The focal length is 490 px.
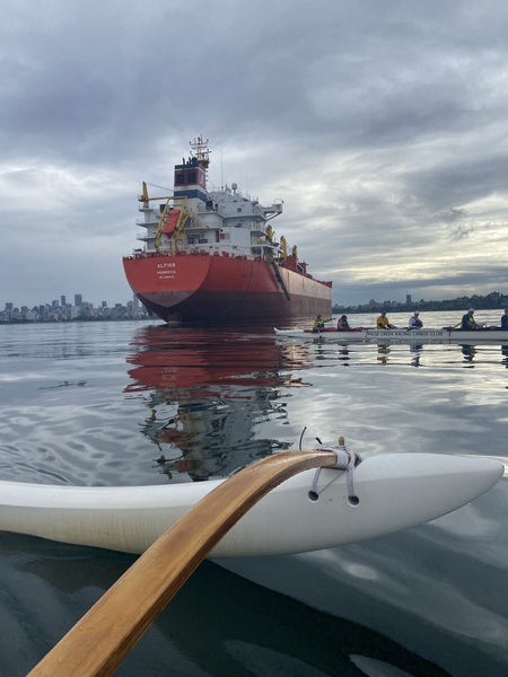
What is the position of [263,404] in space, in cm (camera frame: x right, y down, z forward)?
(16, 108, 797)

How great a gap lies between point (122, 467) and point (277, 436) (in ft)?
6.29

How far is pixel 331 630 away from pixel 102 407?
6.43 metres

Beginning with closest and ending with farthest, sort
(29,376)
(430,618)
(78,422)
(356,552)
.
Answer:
(430,618) → (356,552) → (78,422) → (29,376)

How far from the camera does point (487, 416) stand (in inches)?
265

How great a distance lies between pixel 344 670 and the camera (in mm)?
2178

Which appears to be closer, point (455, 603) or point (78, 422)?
point (455, 603)

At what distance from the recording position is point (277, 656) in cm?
229

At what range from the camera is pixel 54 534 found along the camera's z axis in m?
3.32

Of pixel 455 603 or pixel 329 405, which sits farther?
pixel 329 405

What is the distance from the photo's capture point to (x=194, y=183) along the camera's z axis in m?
39.2

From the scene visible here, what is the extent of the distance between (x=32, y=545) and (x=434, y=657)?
2.63 m

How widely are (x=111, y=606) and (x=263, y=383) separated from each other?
28.7ft

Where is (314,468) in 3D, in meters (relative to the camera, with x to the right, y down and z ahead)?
(0.35, 0.77, 2.85)

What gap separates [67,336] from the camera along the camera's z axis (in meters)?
41.6

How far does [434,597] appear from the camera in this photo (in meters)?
2.70

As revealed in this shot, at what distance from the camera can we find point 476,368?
39.2 ft

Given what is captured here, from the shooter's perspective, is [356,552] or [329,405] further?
[329,405]

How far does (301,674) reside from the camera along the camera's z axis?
7.12 ft

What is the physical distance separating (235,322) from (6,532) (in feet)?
111

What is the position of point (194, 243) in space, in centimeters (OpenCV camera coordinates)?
(-459, -739, 3762)

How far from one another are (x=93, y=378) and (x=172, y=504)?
9695mm

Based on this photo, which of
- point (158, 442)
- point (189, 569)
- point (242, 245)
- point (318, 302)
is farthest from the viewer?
point (318, 302)
